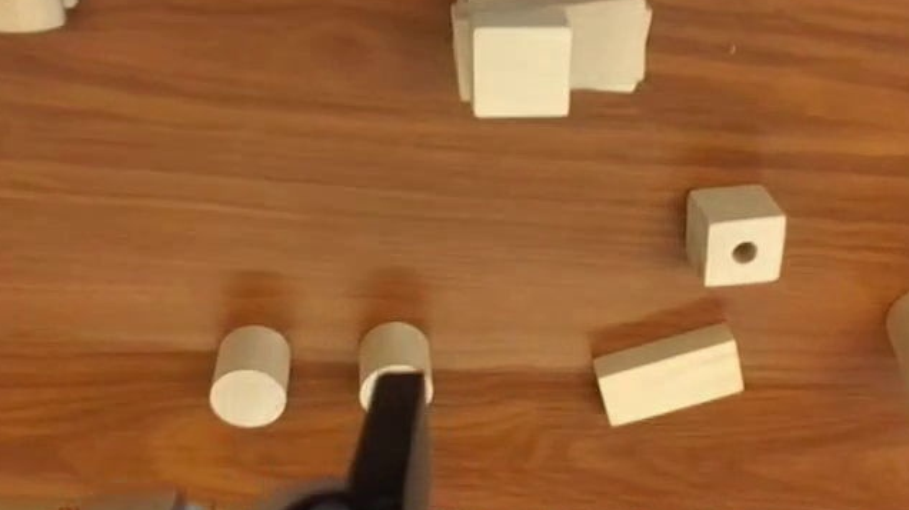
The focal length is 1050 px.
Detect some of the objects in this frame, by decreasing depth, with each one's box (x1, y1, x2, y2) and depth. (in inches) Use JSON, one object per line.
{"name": "rectangular wooden block", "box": [593, 324, 745, 426], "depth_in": 17.9}
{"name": "wooden cylinder", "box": [359, 321, 434, 409], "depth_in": 16.8}
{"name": "wooden cylinder", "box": [209, 326, 290, 427], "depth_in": 16.0}
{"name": "wooden cube with hole", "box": [686, 184, 786, 287], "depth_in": 15.7}
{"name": "wooden cube", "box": [454, 4, 573, 119], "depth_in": 12.6}

